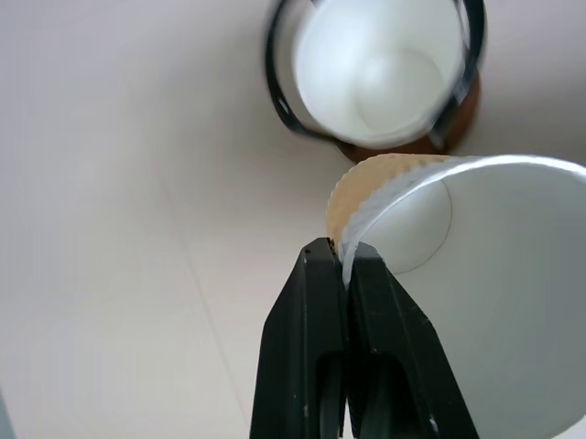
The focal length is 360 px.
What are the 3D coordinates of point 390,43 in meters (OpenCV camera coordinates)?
(0.059, -0.108, 0.216)

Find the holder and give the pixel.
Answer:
(458, 110)

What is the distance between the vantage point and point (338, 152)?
269 millimetres

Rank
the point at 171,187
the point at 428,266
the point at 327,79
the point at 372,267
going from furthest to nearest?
1. the point at 171,187
2. the point at 327,79
3. the point at 428,266
4. the point at 372,267

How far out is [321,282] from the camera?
0.07 meters

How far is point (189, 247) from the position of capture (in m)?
0.34

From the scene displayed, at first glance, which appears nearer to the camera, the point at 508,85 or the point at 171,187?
the point at 508,85

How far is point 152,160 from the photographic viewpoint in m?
0.33

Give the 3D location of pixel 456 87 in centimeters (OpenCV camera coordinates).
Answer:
(6.5, -5.3, 14.2)

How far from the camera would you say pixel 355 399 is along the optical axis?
0.215ft

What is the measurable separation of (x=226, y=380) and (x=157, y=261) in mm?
133

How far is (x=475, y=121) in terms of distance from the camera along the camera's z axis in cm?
23.9

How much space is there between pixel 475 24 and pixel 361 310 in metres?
0.13

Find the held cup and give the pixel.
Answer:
(476, 275)

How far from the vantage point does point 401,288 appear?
2.72 inches

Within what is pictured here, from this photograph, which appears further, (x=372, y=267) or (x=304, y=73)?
(x=304, y=73)

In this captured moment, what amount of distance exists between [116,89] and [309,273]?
1.119ft

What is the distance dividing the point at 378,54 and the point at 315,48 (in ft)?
0.19

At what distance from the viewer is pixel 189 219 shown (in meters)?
0.33
